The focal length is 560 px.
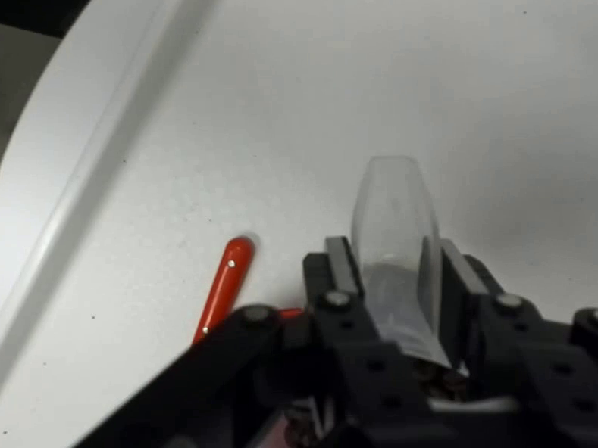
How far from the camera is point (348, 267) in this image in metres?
0.148

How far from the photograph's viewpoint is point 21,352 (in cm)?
41.1

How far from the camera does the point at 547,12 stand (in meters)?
0.309

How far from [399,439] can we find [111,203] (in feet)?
1.105

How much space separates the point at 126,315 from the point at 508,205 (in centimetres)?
26.4

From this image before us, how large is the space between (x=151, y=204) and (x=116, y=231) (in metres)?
0.033

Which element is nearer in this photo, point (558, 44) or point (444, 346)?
point (444, 346)

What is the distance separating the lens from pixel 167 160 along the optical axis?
36.9 centimetres

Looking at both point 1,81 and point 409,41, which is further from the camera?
point 1,81

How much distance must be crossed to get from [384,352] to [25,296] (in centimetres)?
34.9

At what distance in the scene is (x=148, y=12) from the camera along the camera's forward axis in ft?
1.184

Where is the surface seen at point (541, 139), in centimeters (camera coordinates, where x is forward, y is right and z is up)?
(31.9, 13.8, 4.8)

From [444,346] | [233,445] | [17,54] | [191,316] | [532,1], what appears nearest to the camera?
[233,445]

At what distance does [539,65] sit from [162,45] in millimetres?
222

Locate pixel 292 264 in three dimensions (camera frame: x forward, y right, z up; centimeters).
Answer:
(36.1, -0.5, -2.6)

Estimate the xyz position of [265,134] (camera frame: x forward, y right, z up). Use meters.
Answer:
(0.352, -0.021, 0.057)

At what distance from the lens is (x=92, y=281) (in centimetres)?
39.4

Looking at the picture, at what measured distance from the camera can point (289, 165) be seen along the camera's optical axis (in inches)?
13.85

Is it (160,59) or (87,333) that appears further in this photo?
(87,333)

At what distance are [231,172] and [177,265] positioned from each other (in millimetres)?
76

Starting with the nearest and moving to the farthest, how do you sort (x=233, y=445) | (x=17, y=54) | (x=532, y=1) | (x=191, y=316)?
(x=233, y=445) → (x=532, y=1) → (x=191, y=316) → (x=17, y=54)

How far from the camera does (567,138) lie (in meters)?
0.316

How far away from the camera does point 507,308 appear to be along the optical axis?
0.419 ft
